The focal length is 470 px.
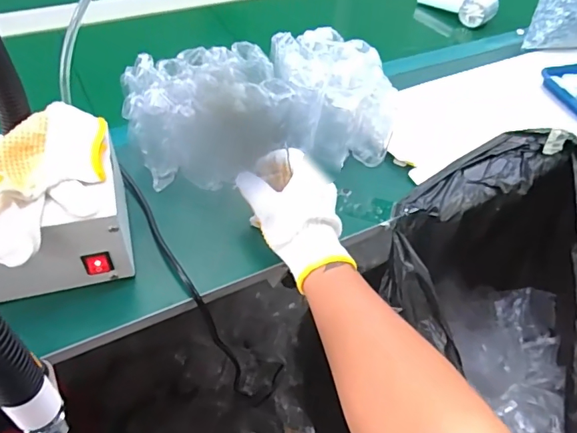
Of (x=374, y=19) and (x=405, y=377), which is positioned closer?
(x=405, y=377)

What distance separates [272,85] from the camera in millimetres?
569

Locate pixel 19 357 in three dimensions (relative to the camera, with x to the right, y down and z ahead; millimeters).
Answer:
(-147, 77, 254)

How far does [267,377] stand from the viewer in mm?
1122

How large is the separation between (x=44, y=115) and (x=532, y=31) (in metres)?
0.847

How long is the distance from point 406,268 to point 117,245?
333 millimetres

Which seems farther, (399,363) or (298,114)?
(298,114)

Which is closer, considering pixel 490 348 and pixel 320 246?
pixel 320 246

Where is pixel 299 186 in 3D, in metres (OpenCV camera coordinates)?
(0.011, -0.031, 0.478)

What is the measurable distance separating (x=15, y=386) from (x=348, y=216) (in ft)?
1.333

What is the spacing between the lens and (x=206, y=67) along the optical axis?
57.4 cm

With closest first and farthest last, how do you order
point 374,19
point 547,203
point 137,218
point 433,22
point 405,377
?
point 405,377 < point 137,218 < point 547,203 < point 433,22 < point 374,19

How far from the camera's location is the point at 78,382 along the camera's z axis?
94.4 cm

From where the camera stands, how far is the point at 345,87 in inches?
22.75

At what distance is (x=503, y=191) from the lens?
62.8 centimetres

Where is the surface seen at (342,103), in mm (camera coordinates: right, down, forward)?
(65, -135, 555)

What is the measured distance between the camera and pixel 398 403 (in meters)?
0.317

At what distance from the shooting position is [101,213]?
0.404m

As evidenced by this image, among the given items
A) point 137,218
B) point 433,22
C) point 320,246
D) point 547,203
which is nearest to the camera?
point 320,246

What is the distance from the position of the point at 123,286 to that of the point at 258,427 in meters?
0.670

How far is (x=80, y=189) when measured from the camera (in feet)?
1.367

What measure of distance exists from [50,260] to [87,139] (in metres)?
0.116

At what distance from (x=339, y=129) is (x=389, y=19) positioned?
1248 millimetres
